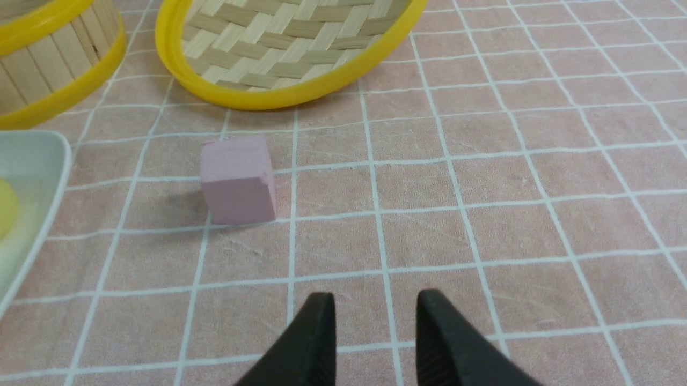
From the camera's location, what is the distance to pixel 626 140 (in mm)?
306

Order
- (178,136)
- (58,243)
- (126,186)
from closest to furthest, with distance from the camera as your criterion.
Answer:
(58,243), (126,186), (178,136)

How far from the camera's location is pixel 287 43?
0.385 m

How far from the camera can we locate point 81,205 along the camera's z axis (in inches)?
11.51

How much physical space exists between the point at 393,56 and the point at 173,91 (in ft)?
0.566

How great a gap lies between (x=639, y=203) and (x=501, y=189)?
73 mm

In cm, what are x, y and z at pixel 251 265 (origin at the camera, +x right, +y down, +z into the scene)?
(-5.4, 3.3, 25.6)

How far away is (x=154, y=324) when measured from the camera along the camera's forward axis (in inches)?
9.25

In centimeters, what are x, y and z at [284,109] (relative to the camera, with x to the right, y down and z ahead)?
(-4.9, -6.7, 34.8)

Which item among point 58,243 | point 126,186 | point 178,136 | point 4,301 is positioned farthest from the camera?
point 178,136

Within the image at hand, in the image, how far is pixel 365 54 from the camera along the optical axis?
1.081 ft

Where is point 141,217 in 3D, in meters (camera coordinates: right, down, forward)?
(-0.123, 0.009, 0.283)

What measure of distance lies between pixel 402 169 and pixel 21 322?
21.8cm

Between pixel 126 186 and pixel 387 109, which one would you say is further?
pixel 387 109

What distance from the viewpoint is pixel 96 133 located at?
33.9cm

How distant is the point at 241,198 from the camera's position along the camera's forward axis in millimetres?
258

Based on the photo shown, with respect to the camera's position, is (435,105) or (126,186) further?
(435,105)

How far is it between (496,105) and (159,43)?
0.871ft

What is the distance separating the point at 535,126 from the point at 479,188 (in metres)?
0.071

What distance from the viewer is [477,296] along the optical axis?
23.6 cm

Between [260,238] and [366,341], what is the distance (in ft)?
0.279

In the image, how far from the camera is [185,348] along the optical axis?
22.6cm

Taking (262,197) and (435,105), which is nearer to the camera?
(262,197)
